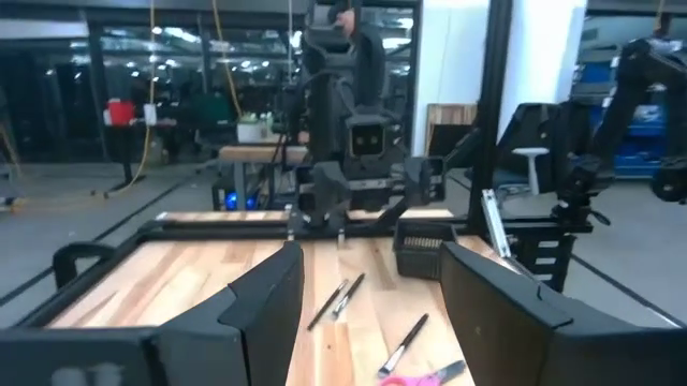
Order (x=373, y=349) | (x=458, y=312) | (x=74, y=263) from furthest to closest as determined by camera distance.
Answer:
(x=74, y=263), (x=373, y=349), (x=458, y=312)

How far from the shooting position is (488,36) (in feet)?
2.200

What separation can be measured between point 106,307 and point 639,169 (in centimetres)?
503.0

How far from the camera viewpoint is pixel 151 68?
391.4cm

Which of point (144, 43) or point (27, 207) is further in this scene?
point (144, 43)

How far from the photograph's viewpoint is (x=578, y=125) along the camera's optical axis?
9.778ft

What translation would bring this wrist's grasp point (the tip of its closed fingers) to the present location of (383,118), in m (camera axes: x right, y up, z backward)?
(0.038, 0.118, -0.332)

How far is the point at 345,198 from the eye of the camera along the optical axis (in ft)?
1.190

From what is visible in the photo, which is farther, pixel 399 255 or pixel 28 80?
pixel 28 80

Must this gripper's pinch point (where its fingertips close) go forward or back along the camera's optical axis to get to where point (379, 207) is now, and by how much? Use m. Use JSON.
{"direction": "forward", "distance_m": 0.335}

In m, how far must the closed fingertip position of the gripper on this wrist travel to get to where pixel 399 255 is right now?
0.492

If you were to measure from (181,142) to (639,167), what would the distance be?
5425 mm

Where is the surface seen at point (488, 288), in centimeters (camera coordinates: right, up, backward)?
(3.2, -2.1, -7.6)

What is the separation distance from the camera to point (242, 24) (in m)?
3.900

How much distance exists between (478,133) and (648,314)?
1.889 metres

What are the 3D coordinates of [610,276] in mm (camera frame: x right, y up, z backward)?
(1709, -516, -2220)

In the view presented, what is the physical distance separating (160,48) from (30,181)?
6.919ft

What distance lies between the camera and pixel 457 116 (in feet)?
15.204

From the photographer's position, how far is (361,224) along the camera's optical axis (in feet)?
2.564

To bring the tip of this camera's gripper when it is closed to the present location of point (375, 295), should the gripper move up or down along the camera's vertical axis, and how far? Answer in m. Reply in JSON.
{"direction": "down", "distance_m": 0.137}

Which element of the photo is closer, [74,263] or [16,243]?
[74,263]

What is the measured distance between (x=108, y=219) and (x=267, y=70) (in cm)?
226.3

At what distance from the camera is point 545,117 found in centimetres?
266.9

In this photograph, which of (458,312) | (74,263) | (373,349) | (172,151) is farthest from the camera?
(172,151)

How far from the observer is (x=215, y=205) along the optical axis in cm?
258.6

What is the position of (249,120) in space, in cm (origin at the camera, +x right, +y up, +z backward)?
(-60.0, 47.2, -216.7)

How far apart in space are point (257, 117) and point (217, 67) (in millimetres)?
2166
